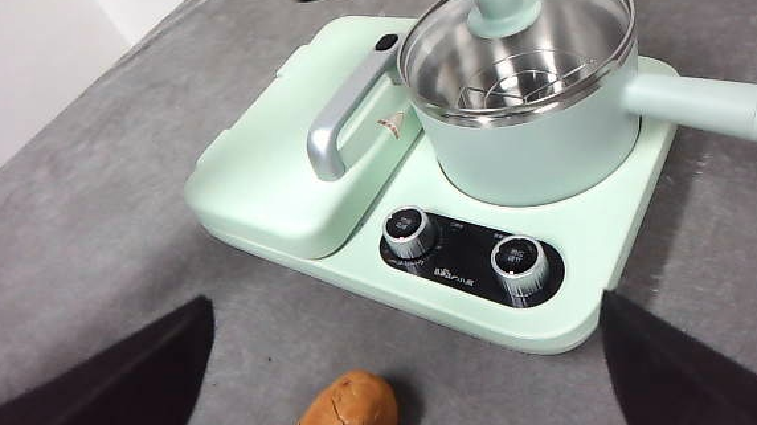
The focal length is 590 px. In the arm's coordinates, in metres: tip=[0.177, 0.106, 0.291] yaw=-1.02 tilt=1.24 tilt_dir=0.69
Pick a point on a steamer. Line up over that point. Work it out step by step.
Steamer: at (535, 139)
Going straight down, the gripper lands: below the image
Gap right in the image ~ 0.027 m
Gap up in the image ~ 0.212 m
Image right, in the arm's axes = (cos(yaw), sin(yaw)) = (cos(-1.02), sin(-1.02)) = (0.523, -0.852)
Image up, in the arm's axes = (-sin(yaw), cos(yaw)) = (0.852, 0.523)
Move = gap right * image right + gap up * image up = 0.027 * (0.523, -0.852) + 0.212 * (0.852, 0.523) = (0.195, 0.088) m
Goal = tip + move = (0.177, 0.106) + (0.195, 0.088) = (0.372, 0.194) m
Length of the move = sqrt(0.195**2 + 0.088**2) = 0.214 m
Already lined up (within 0.02 m)? 0.214 >= 0.02, so no
